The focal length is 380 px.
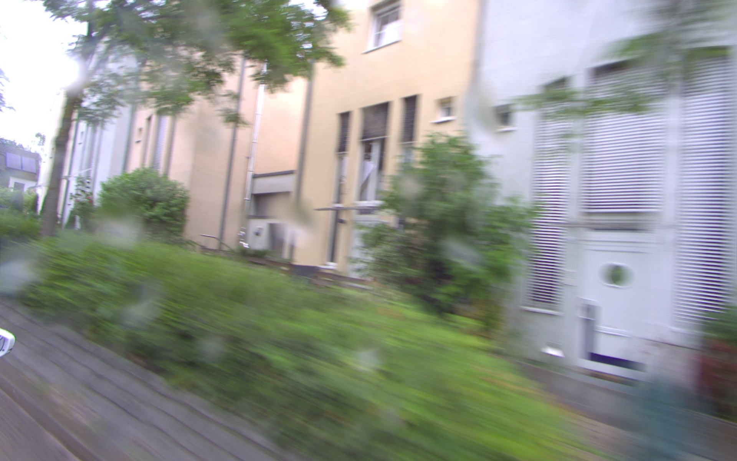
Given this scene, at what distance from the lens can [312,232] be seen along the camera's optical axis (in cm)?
1045

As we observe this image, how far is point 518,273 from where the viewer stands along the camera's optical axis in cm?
561

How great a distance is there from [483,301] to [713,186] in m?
3.58

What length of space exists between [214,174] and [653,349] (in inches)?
457

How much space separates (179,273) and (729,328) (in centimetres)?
589

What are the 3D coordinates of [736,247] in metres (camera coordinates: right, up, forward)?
(4.95, -0.09, 5.12)

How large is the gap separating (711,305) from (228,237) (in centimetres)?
1179

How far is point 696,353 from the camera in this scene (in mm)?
4495

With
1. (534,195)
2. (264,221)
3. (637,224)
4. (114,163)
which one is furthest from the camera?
(114,163)

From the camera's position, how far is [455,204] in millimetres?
5594

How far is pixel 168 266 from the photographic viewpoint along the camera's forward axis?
11.1 ft

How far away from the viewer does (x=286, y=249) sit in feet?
36.7

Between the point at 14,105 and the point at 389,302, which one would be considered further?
the point at 14,105

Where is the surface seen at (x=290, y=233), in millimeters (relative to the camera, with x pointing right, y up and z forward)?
(-2334, 212, 11076)

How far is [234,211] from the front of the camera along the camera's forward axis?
40.9ft

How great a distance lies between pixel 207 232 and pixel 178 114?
280 inches

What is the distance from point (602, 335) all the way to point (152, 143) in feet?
47.7

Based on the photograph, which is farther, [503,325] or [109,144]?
[109,144]

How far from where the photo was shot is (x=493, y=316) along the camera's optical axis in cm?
570

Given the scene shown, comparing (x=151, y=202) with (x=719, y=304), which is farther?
(x=151, y=202)

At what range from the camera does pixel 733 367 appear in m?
4.23

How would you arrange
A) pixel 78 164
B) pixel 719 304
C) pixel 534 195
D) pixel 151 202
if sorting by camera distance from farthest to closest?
pixel 78 164 → pixel 151 202 → pixel 534 195 → pixel 719 304

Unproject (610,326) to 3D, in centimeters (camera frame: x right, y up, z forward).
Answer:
(384, -132, 606)
